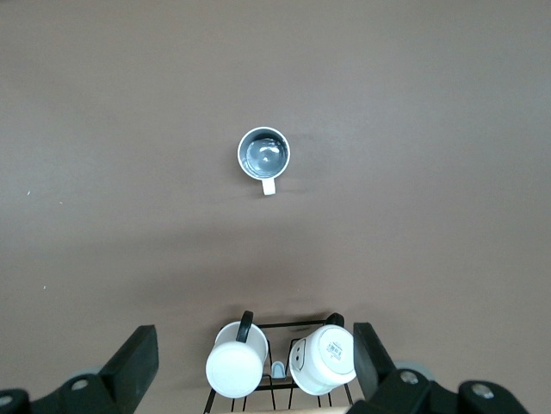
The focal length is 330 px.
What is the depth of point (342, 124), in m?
0.60
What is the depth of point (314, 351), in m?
0.50
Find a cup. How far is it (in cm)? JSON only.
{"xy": [263, 151], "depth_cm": 58.3}
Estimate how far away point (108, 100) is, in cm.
60.5
